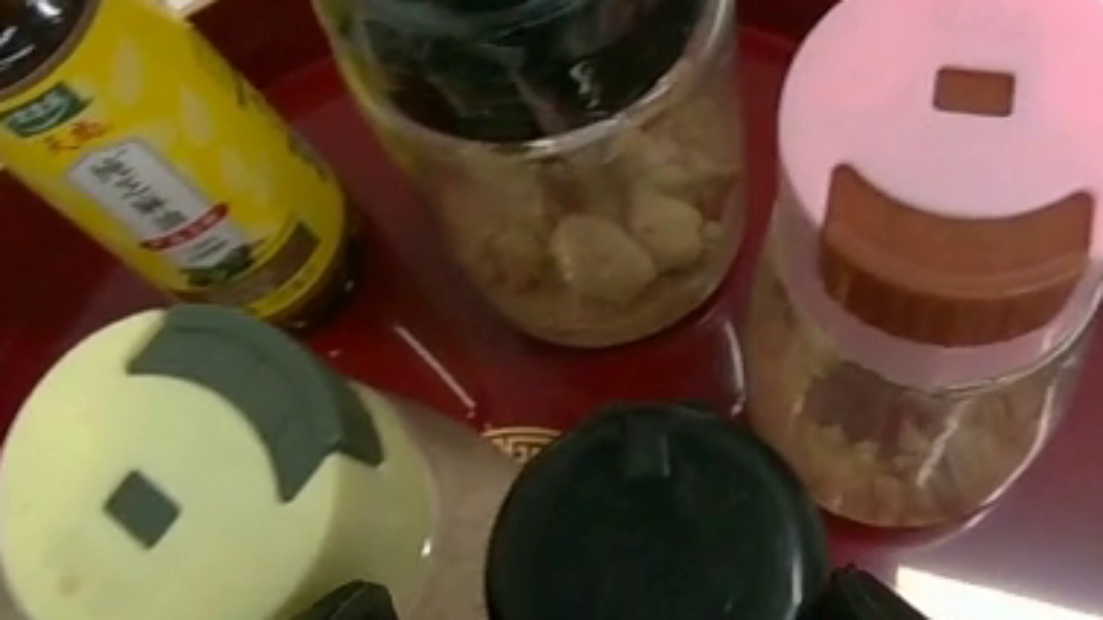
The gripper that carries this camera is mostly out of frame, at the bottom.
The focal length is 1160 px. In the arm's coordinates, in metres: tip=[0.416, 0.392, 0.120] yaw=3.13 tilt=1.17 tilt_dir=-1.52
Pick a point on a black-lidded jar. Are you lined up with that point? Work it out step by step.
Black-lidded jar: pixel (656, 562)
Going straight down, the gripper lands at: (607, 604)
Error right in the picture ≈ 0.009 m
Error up in the picture ≈ 0.001 m
Picture right, in the arm's axes = (cos(yaw), sin(yaw)) = (cos(3.13), sin(3.13)) = (-1.000, 0.012)
Picture up, in the arm's axes = (-sin(yaw), cos(yaw)) = (-0.012, -1.000)
Move = error right * picture right + error up * picture up = 0.009 * (-1.000, 0.012) + 0.001 * (-0.012, -1.000) = (-0.009, -0.001) m
Goal = tip + move = (0.416, 0.392) + (-0.009, -0.001) = (0.407, 0.391) m
Distance to move = sqrt((-0.009)^2 + (-0.001)^2) = 0.009 m
Lined up (within 0.02 m)? 0.009 < 0.02, so yes
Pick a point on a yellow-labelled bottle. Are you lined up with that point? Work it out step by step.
Yellow-labelled bottle: pixel (1, 7)
Going straight down, the gripper lands at: (607, 604)
Error right in the picture ≈ -0.081 m
Error up in the picture ≈ 0.082 m
Picture right, in the arm's axes = (cos(yaw), sin(yaw)) = (cos(3.13), sin(3.13)) = (-1.000, 0.012)
Picture up, in the arm's axes = (-sin(yaw), cos(yaw)) = (-0.012, -1.000)
Move = error right * picture right + error up * picture up = -0.081 * (-1.000, 0.012) + 0.082 * (-0.012, -1.000) = (0.080, -0.083) m
Goal = tip + move = (0.416, 0.392) + (0.080, -0.083) = (0.496, 0.309) m
Distance to move = sqrt(0.080^2 + (-0.083)^2) = 0.115 m
Lined up (within 0.02 m)? 0.115 >= 0.02, so no
